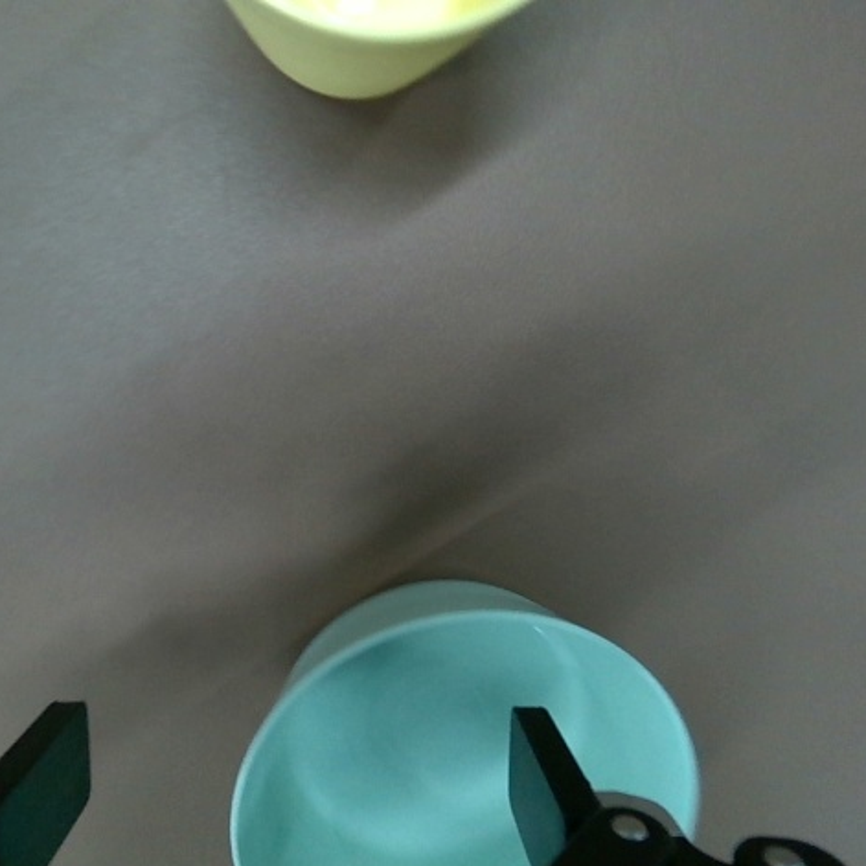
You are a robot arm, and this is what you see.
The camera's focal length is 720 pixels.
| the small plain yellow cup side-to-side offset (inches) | right 0.4 |
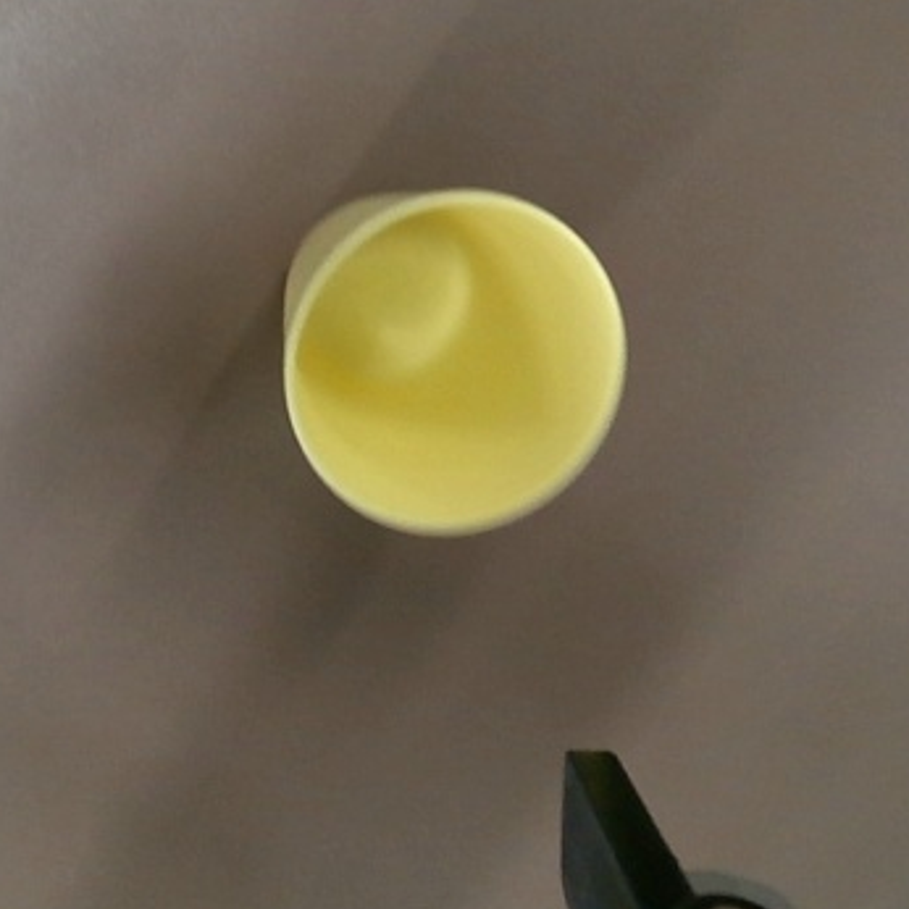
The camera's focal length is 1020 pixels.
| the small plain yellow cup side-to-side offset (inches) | right 1.8 |
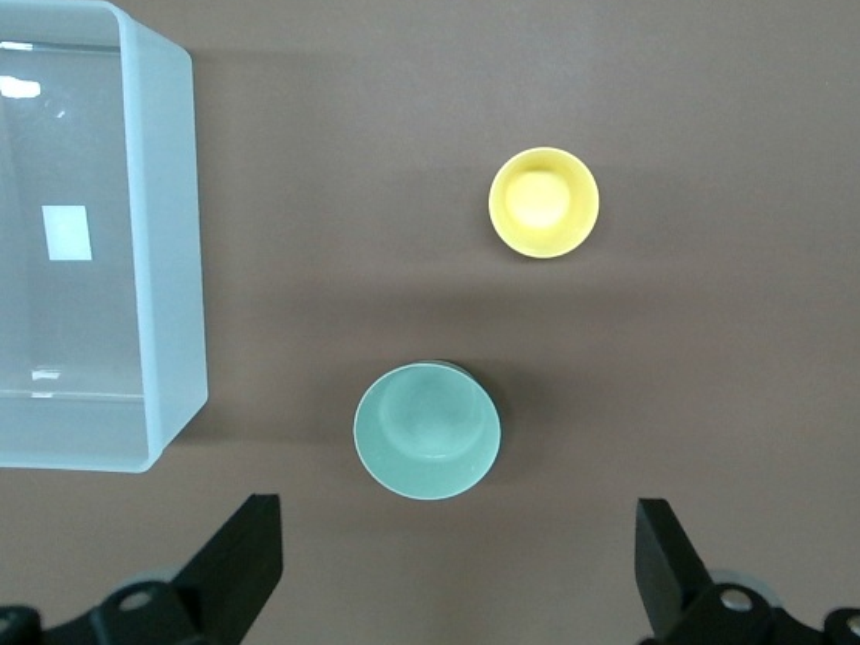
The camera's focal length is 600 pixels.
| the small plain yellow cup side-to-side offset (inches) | right 1.9 |
